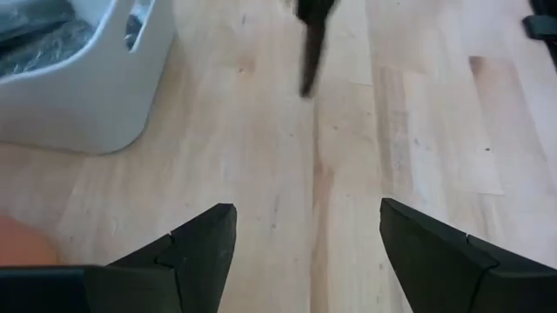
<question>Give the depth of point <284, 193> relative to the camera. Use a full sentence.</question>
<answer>Looking through the camera, point <284, 193> is about 7.0 inches away.</answer>
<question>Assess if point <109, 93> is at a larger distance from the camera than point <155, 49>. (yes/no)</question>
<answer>No.</answer>
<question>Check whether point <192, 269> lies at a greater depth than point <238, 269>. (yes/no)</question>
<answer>No.</answer>
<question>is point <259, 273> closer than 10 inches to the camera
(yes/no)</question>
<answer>Yes.</answer>
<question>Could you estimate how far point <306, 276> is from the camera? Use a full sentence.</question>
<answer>The camera is separated from point <306, 276> by 6.3 inches.</answer>
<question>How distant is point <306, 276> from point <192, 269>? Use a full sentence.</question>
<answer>The Euclidean distance from point <192, 269> to point <306, 276> measures 4.3 inches.</answer>
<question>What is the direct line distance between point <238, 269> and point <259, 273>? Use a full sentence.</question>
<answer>As the crow flies, point <238, 269> to point <259, 273> is 0.5 inches.</answer>
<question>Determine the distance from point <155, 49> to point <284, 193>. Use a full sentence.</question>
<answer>Taking depth into account, point <155, 49> and point <284, 193> are 4.7 inches apart.</answer>
